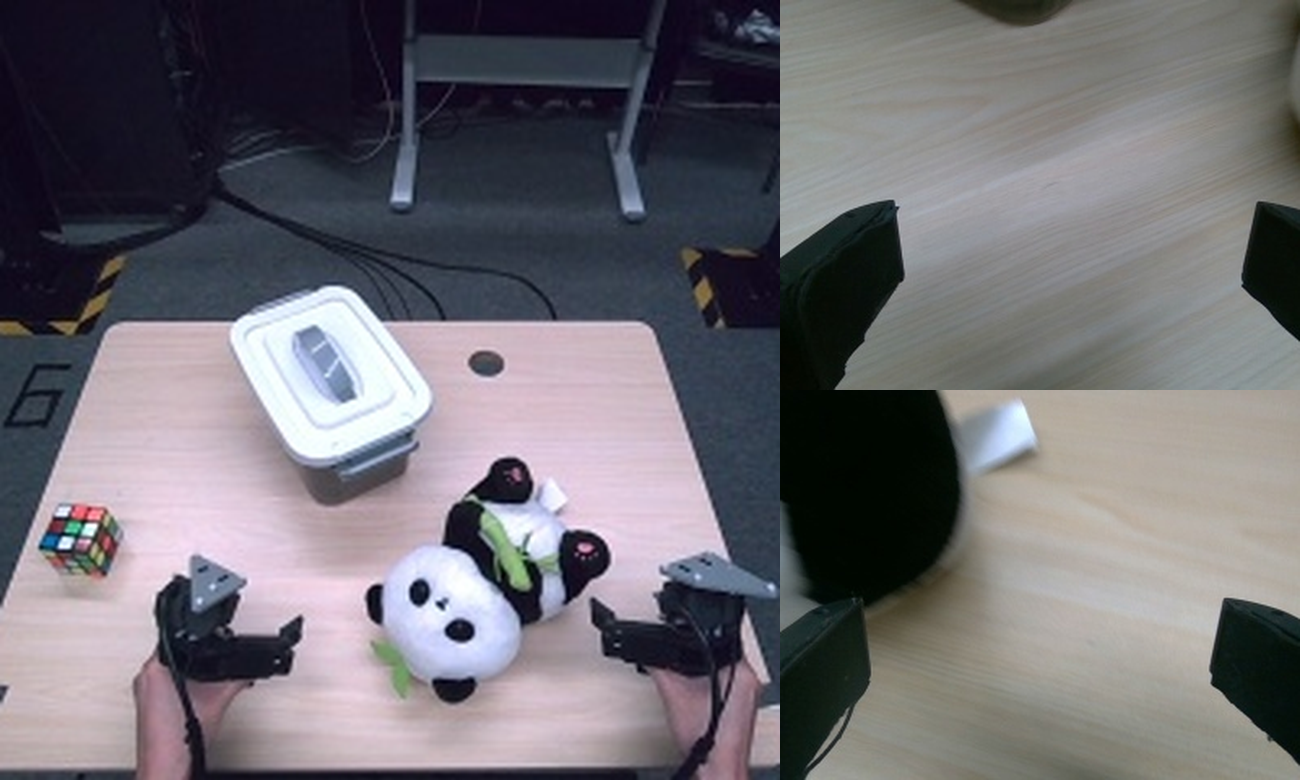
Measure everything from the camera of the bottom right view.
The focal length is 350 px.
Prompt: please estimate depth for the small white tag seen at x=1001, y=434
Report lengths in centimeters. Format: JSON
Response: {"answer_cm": 24.1}

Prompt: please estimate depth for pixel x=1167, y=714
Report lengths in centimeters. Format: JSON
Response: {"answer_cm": 14.9}

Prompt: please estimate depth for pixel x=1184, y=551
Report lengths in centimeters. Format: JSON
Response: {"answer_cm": 19.3}

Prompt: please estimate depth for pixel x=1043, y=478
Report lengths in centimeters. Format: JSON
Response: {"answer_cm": 22.0}

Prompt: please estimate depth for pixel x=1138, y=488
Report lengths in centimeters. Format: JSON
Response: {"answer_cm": 21.7}

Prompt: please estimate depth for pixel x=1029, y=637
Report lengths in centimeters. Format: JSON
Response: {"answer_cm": 16.5}

